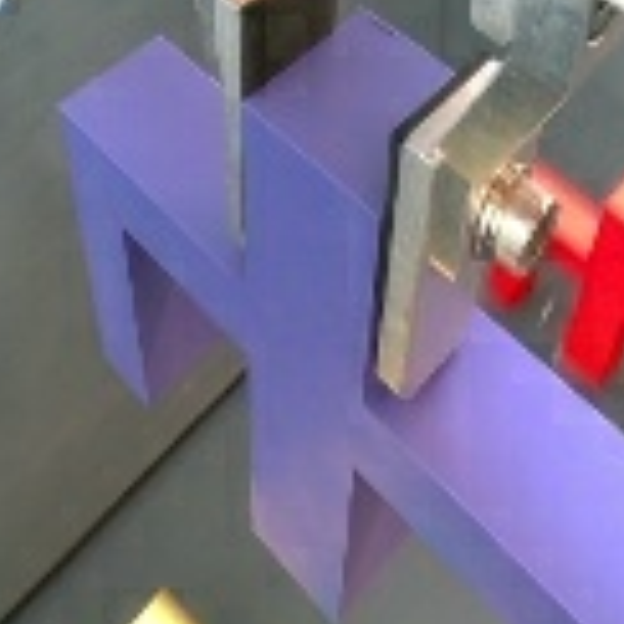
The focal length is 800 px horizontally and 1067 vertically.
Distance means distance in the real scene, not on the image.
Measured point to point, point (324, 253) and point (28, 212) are 338 mm apart.
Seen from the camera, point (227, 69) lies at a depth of 145 mm.
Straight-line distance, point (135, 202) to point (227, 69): 51 mm.
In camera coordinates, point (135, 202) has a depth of 186 mm.
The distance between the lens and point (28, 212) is 439 mm.
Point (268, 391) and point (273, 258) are 31 mm apart.
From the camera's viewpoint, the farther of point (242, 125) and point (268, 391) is point (268, 391).
